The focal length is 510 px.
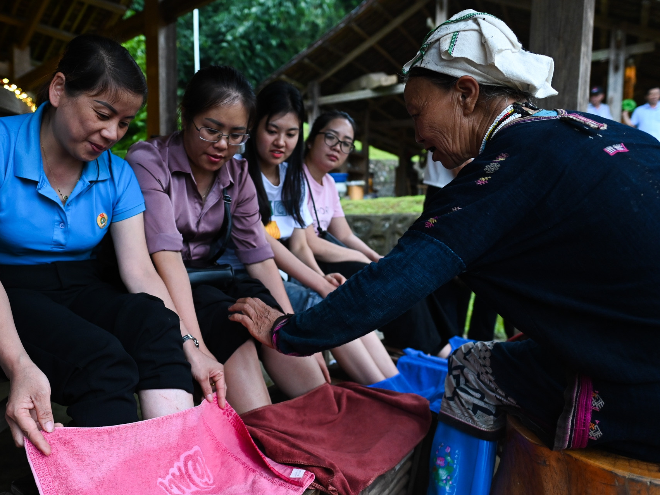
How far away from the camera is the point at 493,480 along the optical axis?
65.2 inches

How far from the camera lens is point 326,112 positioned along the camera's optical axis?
11.1ft

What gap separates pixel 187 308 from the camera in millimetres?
1808

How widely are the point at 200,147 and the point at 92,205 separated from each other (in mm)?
532

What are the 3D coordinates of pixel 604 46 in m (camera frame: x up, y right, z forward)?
(3.20, 4.37, 8.27)

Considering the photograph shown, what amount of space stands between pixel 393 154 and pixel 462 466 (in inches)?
519

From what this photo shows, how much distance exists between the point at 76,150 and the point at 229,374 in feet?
2.97

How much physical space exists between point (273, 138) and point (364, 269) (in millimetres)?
1571

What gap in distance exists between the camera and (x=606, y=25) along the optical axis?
776 cm

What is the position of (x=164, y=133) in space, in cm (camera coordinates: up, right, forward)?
(113, -163, 500)

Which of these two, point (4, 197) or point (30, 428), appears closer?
point (30, 428)

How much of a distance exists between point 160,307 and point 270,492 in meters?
0.61

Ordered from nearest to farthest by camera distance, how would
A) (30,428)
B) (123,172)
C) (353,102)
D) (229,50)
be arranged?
(30,428) < (123,172) < (353,102) < (229,50)

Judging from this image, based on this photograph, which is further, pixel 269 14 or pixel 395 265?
pixel 269 14

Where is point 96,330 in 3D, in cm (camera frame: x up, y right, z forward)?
(-23, -63, 137)

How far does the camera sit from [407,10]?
8613 mm

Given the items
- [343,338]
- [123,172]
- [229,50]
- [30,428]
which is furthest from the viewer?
[229,50]

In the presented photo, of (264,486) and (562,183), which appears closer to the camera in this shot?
(562,183)

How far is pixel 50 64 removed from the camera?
165 cm

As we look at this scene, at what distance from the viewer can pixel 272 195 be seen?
9.67 feet

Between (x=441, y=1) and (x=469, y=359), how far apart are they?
305 inches

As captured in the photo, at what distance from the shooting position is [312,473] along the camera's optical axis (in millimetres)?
1417

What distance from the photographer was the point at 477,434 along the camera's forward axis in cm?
162
